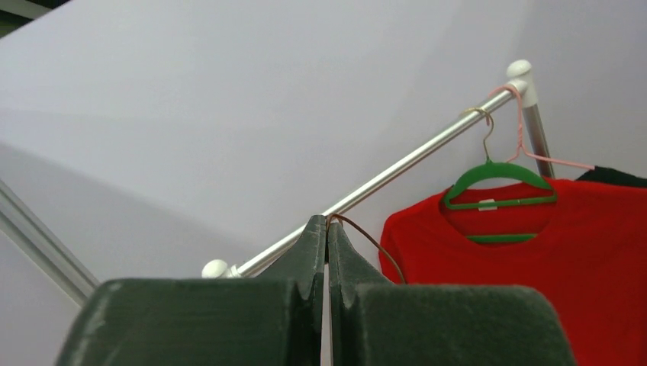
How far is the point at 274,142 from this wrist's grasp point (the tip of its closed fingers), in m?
0.422

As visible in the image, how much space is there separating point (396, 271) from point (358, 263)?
564 mm

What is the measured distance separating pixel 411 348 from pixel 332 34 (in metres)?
0.549

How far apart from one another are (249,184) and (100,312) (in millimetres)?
544

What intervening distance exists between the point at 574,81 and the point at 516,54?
0.137 metres

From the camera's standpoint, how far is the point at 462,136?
23.93 inches

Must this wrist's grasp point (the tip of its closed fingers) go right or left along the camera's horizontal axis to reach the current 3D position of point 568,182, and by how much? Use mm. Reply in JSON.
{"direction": "right", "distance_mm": 309}

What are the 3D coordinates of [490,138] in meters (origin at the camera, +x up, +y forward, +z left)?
(0.091, 0.619, -0.305)

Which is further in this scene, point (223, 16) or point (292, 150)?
point (292, 150)

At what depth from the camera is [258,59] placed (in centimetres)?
50.7

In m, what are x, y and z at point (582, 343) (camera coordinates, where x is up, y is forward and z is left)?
(-0.254, 0.527, -0.410)

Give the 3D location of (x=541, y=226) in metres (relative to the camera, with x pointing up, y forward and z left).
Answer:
(-0.058, 0.467, -0.303)

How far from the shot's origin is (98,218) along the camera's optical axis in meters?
0.528

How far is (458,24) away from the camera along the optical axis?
1.793 feet

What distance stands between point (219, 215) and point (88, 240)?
0.695ft

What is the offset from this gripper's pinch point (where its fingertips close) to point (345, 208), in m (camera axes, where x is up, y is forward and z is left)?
(-0.009, 0.254, -0.020)

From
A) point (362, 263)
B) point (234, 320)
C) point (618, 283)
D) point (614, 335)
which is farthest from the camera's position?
point (614, 335)

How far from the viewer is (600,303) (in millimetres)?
481

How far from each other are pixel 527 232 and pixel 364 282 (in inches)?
19.36

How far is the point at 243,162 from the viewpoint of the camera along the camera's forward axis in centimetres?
55.1

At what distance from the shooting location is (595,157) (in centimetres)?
67.3

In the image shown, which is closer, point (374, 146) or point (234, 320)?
point (234, 320)

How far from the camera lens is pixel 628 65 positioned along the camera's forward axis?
0.619 metres

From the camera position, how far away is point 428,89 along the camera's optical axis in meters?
0.572

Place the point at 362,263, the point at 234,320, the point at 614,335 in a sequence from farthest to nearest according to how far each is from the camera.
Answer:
the point at 614,335 > the point at 362,263 > the point at 234,320

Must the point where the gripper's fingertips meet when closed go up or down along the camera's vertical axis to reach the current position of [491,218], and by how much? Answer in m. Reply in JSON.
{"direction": "down", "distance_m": 0.030}

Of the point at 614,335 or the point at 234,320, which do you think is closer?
the point at 234,320
